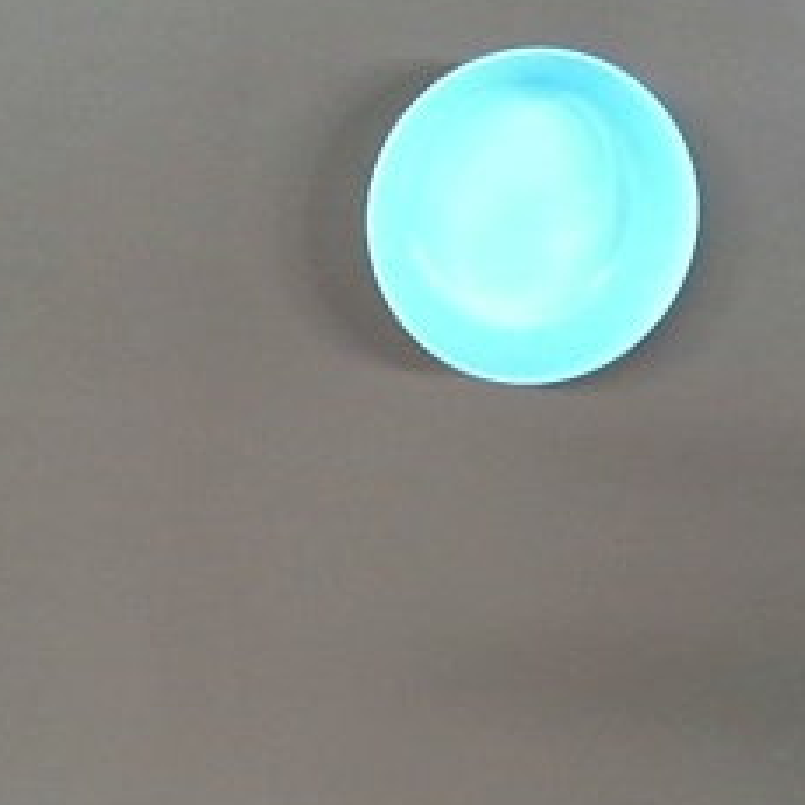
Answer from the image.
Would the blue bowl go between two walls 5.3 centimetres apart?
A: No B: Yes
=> A
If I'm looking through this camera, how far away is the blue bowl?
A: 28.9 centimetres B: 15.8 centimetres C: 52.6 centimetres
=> C
